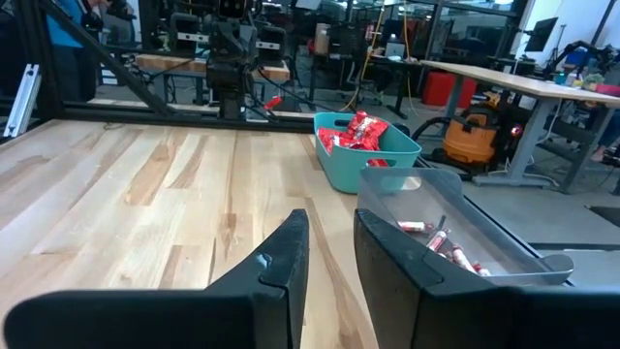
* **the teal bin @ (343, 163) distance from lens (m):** 0.466
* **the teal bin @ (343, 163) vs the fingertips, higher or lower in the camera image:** higher
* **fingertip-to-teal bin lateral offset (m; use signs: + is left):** -0.042
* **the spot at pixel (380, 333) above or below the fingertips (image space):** below
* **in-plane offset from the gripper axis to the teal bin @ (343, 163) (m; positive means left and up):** [-0.042, -0.094]
